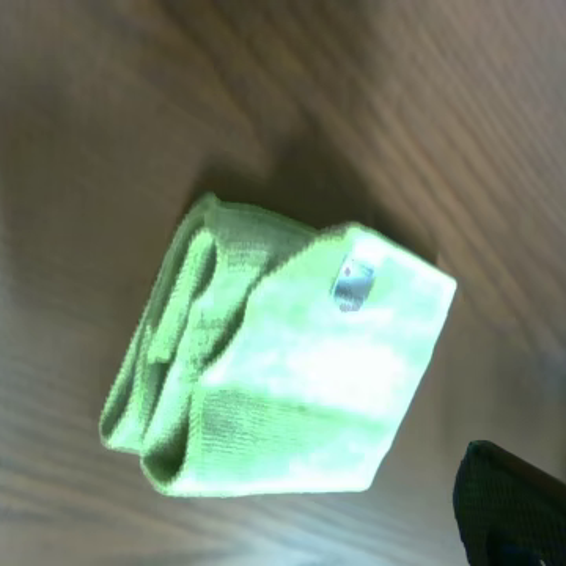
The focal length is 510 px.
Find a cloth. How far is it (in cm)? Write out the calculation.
Location: (279, 359)
Endpoints: (220, 496), (329, 229)
Size in pixels = sqrt((329 - 220)^2 + (496 - 229)^2) = 288 px
Real size: about 11.1 cm
Distance = focal length * real size / size in pixels = 510 * 11.1 / 288 = 19.7 cm
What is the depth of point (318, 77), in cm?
21.8
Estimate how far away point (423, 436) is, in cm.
33.0
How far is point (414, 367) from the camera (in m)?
0.251
